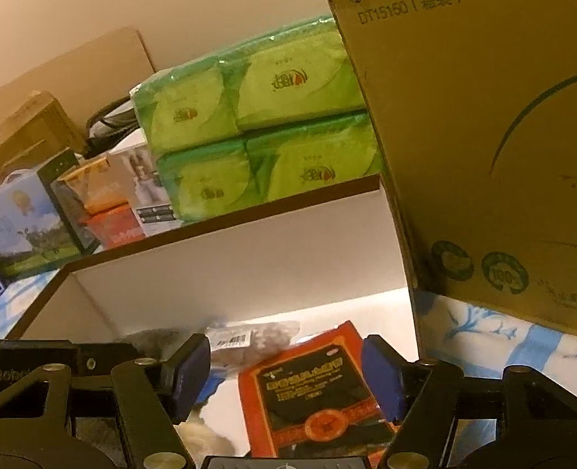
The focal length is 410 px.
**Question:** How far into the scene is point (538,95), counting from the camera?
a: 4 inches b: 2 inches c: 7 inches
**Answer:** c

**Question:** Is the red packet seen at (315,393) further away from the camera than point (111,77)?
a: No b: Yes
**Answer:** a

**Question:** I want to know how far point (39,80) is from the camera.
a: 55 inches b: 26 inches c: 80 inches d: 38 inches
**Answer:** a

